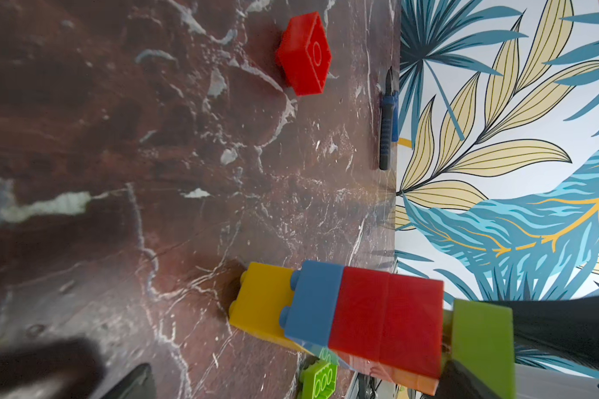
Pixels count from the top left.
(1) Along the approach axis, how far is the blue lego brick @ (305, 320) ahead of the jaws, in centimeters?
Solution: about 2.3 cm
